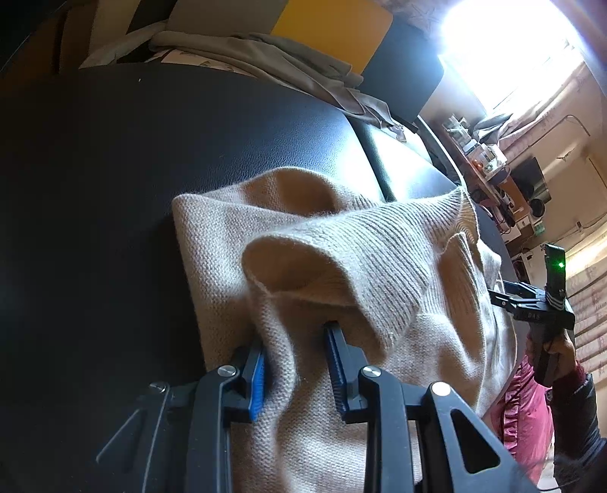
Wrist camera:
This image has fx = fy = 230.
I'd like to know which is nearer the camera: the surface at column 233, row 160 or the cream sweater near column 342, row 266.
cream sweater near column 342, row 266

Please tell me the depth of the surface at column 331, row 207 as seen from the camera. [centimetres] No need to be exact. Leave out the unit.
17

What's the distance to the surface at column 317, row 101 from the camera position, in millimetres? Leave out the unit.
323

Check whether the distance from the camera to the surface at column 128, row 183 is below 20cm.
Yes

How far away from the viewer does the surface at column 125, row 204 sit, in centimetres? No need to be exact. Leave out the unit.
12

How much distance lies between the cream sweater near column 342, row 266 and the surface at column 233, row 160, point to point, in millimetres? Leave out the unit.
140

